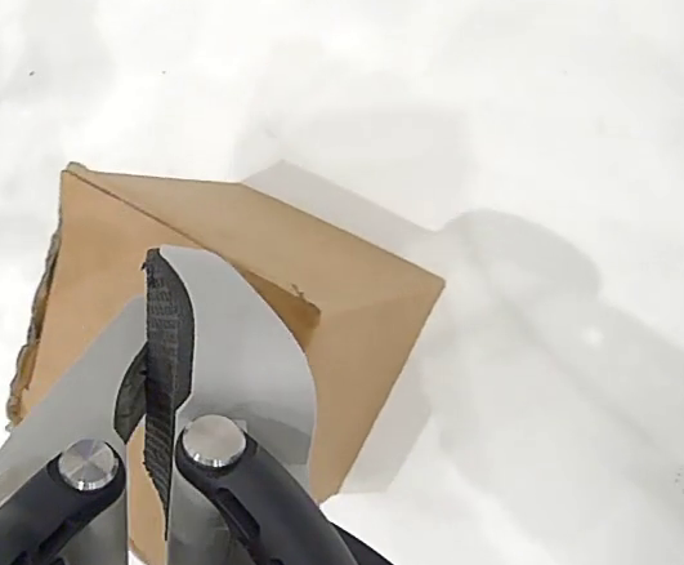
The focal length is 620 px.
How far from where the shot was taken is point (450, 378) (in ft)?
0.628

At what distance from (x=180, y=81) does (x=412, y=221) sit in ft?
0.344

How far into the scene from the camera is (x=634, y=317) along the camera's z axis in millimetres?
170

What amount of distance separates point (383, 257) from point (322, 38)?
7.4cm

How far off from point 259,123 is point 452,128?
0.217 feet

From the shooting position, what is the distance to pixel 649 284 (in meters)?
0.168

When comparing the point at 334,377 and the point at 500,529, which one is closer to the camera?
the point at 334,377

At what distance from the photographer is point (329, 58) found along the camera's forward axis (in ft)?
0.657

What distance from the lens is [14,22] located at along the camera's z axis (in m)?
0.266

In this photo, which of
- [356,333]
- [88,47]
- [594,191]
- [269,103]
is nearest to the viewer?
[356,333]

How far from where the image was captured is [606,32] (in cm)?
16.8

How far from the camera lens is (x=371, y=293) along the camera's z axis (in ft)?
0.509

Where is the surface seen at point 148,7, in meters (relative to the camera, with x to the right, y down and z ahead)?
(-0.076, -0.108, 0.231)

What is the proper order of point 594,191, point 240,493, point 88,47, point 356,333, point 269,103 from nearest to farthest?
point 240,493, point 356,333, point 594,191, point 269,103, point 88,47

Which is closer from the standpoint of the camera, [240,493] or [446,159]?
[240,493]

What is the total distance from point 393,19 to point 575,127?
0.060m

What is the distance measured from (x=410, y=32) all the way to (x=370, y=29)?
0.013 meters

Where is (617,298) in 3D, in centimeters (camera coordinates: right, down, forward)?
(6.5, 0.4, 17.1)

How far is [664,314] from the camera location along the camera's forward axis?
168 millimetres

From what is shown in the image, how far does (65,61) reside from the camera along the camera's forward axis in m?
0.254

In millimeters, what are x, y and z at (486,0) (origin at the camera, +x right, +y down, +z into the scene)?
(37, -76, 179)

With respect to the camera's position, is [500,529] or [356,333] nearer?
[356,333]

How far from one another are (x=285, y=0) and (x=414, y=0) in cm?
4.5
